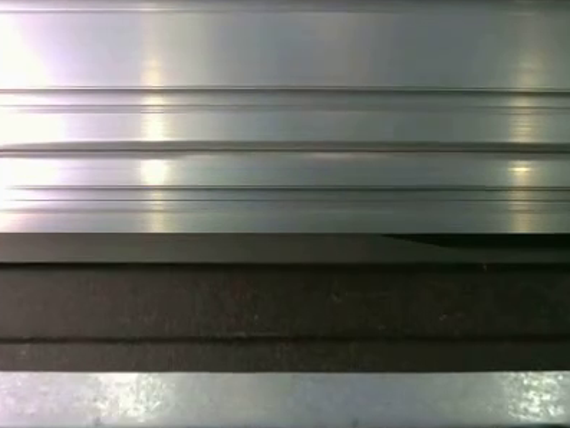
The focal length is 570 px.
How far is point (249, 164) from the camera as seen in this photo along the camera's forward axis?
9.11 inches

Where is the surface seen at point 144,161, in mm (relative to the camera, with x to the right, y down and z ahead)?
(-56, -21, 234)

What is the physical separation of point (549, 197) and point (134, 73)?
172mm

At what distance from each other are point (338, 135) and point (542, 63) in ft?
0.28

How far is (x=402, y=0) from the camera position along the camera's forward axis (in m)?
0.23

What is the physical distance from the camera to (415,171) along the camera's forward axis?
8.92 inches

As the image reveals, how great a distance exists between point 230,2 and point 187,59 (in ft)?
0.09

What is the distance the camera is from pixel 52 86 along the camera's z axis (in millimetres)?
234

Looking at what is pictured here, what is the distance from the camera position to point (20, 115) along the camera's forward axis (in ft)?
0.77

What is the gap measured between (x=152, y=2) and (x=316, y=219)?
107mm

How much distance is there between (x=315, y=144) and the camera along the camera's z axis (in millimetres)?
229

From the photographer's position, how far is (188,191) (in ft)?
0.77

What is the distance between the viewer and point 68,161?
0.772ft

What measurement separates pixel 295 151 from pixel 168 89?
0.06m

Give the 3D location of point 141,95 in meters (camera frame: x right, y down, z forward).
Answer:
(-0.057, -0.047, 0.232)

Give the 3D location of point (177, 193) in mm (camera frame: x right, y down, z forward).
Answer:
(-43, -8, 233)

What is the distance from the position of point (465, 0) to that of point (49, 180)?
18.1 centimetres

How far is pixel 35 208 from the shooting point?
236 mm
